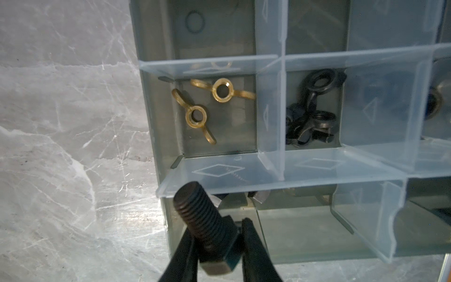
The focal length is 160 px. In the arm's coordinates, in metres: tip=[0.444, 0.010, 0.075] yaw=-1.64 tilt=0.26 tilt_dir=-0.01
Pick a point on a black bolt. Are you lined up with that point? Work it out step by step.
Black bolt: at (195, 207)
Going straight down, the gripper lands at: (218, 227)
Offset right in the image ≈ -0.010 m
Offset up in the image ≈ 0.027 m
Image right, in the arm's axes = (cos(yaw), sin(yaw)) = (cos(-1.64), sin(-1.64)) = (-0.069, -0.998)
Image up, in the arm's axes = (-sin(yaw), cos(yaw)) = (0.998, -0.069)
Move = offset right × image right + offset up × image up = -0.010 × (-0.069, -0.998) + 0.027 × (0.998, -0.069) = (0.028, 0.008) m
New position = tip + move = (0.444, 0.010) + (0.028, 0.008) = (0.472, 0.018) m
Length of the move = √(0.028² + 0.008²) = 0.029 m
Lined up (within 0.02 m)? 0.029 ≥ 0.02, so no
